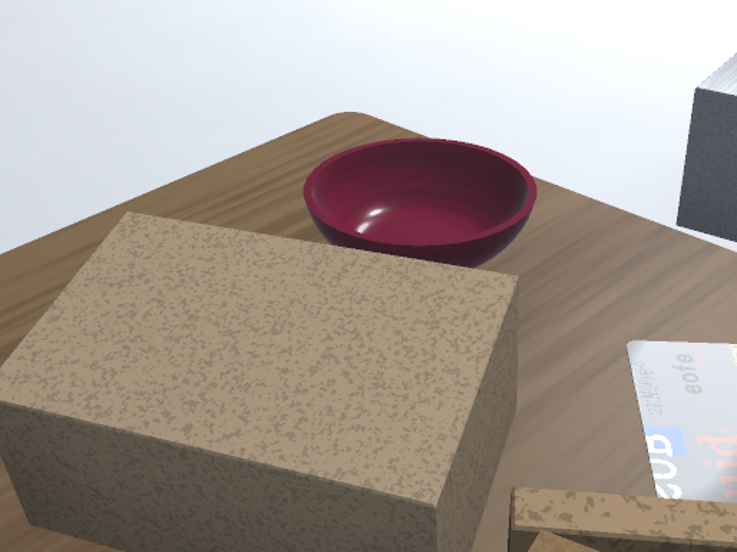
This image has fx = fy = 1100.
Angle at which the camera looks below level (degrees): 32 deg
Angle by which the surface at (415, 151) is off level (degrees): 74 deg
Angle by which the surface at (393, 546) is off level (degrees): 81 deg
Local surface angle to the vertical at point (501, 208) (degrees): 37 deg
